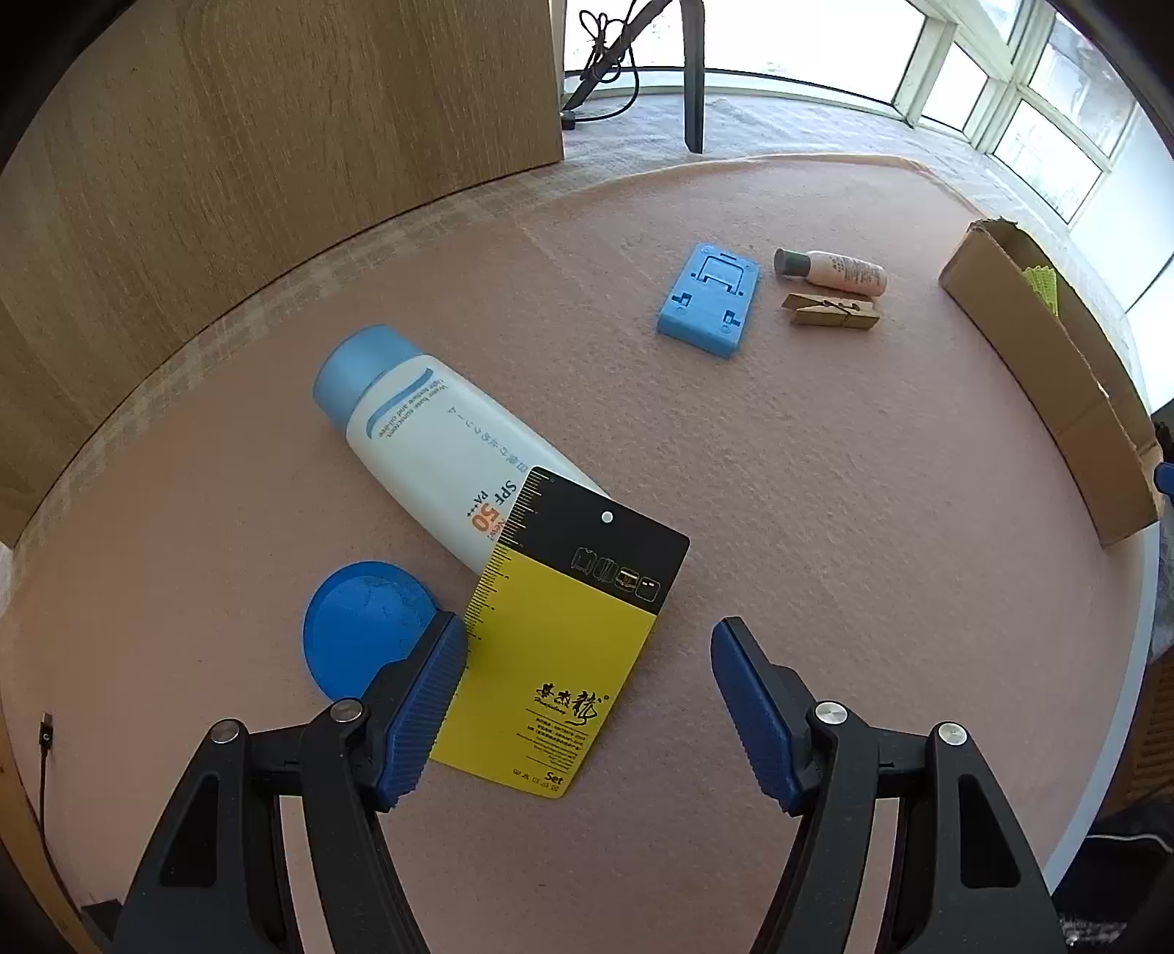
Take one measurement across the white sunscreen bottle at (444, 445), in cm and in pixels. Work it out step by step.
Actual size ≈ 4.6 cm
Edge pixels: (396, 500), (489, 396)
Size in pixels = √((489 − 396)² + (500 − 396)²) = 140 px
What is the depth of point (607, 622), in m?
0.124
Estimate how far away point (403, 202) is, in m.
0.220
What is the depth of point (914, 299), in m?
0.226
